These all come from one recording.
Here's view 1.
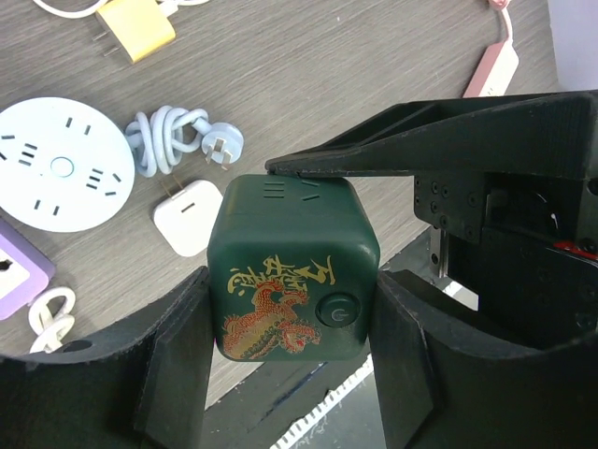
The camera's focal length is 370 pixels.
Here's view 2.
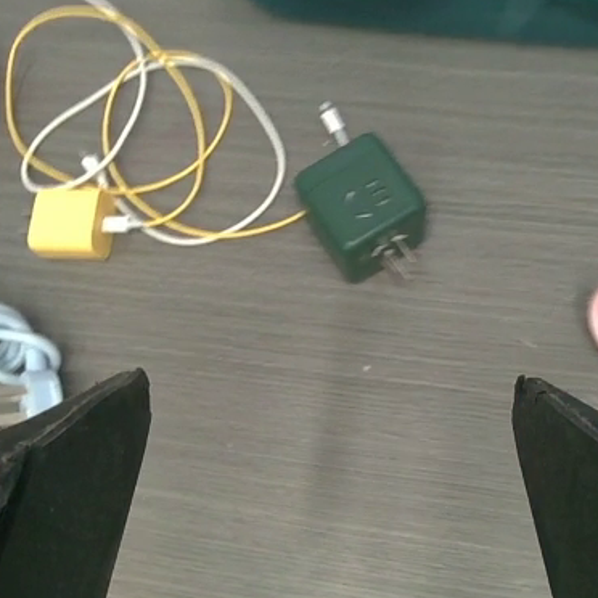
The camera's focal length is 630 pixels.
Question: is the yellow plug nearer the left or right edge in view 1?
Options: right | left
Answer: left

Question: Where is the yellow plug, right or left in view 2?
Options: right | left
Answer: left

